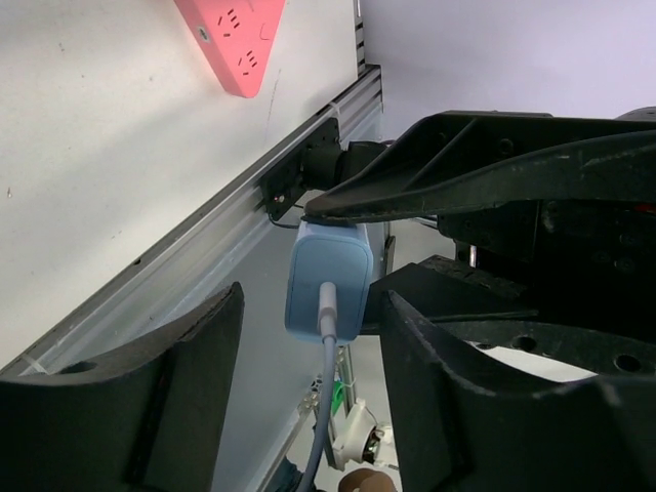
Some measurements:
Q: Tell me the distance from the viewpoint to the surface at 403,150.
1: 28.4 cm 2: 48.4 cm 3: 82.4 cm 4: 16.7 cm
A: 4
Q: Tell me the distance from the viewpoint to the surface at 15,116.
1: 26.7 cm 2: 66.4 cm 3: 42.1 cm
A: 1
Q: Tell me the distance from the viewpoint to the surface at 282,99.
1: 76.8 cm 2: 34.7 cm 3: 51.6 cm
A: 3
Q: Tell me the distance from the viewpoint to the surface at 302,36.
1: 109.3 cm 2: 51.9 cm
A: 2
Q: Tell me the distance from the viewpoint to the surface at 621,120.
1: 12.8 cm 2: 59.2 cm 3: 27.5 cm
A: 1
